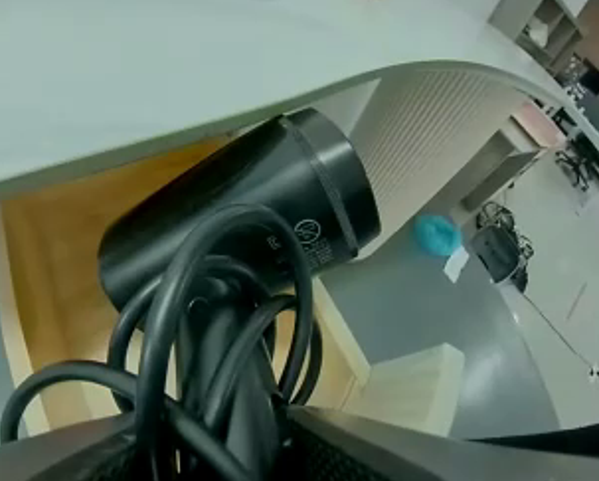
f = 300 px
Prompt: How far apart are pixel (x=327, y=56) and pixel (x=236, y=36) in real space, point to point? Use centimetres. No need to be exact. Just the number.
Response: 5

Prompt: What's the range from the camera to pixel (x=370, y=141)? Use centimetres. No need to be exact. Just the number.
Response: 70

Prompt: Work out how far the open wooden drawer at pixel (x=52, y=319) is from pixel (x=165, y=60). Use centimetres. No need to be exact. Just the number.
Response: 22

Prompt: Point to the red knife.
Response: not in frame

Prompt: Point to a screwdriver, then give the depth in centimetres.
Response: screwdriver not found

